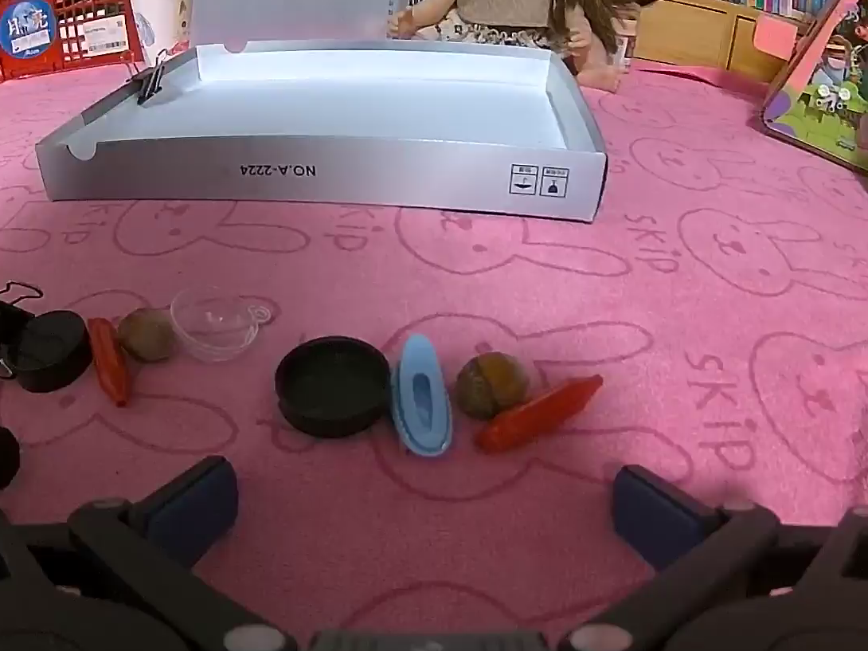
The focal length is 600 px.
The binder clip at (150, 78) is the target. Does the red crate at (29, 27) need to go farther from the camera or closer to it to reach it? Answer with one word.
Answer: Closer
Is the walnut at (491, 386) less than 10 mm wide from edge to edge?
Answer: Nope
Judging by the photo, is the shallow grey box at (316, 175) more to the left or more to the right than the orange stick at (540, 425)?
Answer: Left
